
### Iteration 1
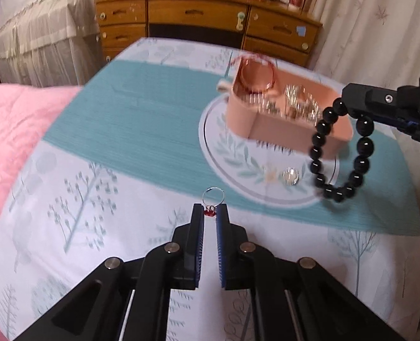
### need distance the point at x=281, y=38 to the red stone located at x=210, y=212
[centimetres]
97.6


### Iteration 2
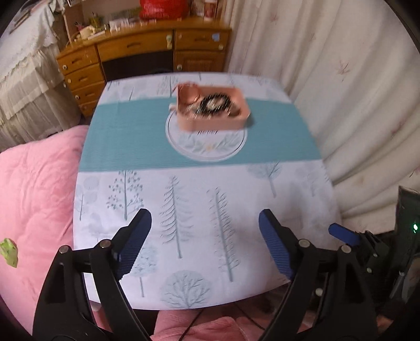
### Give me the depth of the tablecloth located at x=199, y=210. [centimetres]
31.6

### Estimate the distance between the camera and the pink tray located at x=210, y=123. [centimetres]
38.4

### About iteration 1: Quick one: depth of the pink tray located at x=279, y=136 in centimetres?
23.5

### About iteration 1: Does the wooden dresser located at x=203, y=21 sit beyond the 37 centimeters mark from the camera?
yes

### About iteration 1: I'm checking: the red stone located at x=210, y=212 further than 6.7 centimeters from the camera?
yes

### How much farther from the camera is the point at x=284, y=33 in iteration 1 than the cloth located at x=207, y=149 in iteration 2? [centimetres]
33.6

